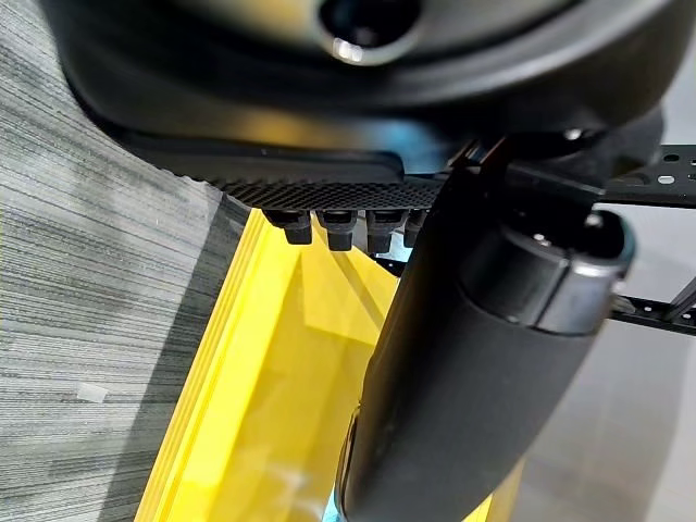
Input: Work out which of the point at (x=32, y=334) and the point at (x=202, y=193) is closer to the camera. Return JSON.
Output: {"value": "point at (x=32, y=334)"}
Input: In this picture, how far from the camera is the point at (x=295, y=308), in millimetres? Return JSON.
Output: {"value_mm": 555}
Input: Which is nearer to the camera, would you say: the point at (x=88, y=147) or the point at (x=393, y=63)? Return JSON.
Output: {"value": "point at (x=393, y=63)"}
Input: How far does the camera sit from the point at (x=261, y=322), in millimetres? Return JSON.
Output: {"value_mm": 508}
